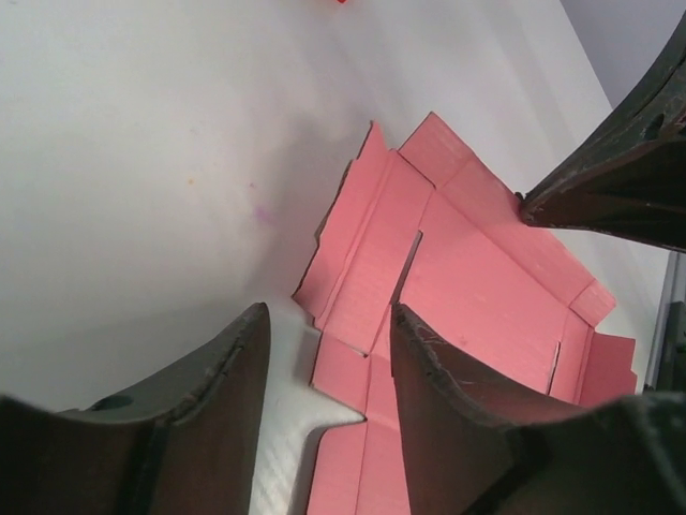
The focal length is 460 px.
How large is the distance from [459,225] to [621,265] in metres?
0.284

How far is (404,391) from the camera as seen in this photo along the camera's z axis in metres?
0.109

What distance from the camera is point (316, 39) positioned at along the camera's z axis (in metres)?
0.218

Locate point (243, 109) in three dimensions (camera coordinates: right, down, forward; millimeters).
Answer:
(-38, -56, 175)

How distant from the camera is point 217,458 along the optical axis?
0.076 metres

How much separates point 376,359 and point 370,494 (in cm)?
4.8

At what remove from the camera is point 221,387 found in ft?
0.267

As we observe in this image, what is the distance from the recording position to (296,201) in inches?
7.06

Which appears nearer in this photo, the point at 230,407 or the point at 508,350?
the point at 230,407

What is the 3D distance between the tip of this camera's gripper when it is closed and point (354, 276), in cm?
3.4

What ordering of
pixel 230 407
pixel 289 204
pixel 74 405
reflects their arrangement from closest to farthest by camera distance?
pixel 230 407, pixel 74 405, pixel 289 204

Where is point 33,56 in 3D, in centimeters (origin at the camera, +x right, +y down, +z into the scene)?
(-8.8, -5.7, 12.8)

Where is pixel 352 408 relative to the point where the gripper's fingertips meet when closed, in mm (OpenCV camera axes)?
(8, 37, 20)

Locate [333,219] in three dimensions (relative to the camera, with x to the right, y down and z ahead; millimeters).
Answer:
(-4, -14, 174)

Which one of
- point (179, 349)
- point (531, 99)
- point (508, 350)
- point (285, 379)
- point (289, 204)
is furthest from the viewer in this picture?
point (531, 99)

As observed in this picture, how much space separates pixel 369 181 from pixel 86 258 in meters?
0.107

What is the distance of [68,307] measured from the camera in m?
0.115

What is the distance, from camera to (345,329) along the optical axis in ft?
0.576

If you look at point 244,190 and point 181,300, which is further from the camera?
point 244,190

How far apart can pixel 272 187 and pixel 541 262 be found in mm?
151

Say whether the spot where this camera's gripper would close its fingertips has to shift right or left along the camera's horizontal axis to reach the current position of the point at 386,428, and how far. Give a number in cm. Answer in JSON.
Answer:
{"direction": "right", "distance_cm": 2.1}

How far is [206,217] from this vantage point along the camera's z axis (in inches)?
5.92

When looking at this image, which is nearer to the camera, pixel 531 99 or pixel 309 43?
pixel 309 43

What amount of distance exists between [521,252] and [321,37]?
14.7 centimetres

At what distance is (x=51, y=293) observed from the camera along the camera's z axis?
0.374 ft

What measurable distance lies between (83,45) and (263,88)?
6.7 centimetres

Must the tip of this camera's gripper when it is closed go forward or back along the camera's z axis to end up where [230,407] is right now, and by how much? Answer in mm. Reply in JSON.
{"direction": "back", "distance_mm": 63}
